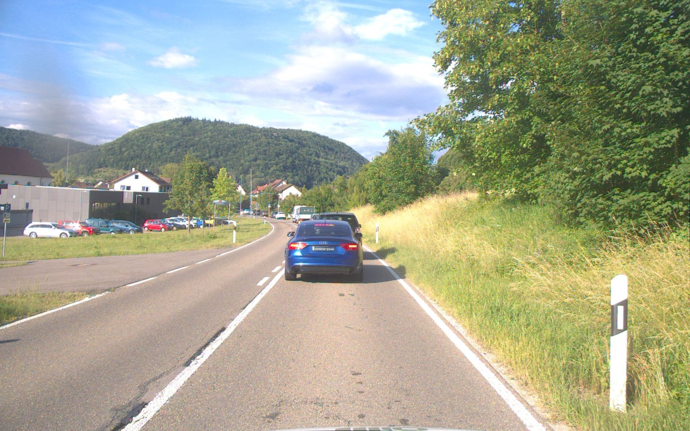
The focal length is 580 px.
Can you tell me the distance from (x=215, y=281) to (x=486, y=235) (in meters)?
8.50

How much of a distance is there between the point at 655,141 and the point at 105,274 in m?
13.1

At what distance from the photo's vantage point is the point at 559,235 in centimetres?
1510

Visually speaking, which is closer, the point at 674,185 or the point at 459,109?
the point at 674,185

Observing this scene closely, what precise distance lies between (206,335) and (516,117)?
13.2 metres

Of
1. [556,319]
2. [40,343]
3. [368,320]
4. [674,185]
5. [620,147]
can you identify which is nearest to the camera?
[40,343]

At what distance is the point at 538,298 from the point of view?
8835mm

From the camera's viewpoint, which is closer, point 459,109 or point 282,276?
point 282,276

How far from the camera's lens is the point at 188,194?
52.3 meters

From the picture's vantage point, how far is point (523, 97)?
17713 millimetres

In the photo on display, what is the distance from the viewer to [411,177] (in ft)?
169

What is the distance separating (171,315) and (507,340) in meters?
4.89

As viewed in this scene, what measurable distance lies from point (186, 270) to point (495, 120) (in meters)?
12.7

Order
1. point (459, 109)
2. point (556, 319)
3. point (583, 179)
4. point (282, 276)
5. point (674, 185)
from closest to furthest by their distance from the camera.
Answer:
point (556, 319) < point (674, 185) < point (282, 276) < point (583, 179) < point (459, 109)

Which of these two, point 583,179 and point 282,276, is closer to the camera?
point 282,276

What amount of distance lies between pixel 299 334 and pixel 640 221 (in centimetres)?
774

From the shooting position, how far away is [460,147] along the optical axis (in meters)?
22.4

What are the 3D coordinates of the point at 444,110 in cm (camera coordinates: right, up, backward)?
(352, 367, -2190)

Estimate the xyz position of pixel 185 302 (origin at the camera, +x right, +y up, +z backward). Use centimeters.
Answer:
(-282, -147, -988)

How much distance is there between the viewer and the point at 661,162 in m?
12.2

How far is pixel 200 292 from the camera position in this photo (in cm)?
1119

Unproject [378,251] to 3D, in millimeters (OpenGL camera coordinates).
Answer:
(1217, -1612, -24838)

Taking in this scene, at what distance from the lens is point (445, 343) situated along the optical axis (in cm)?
696
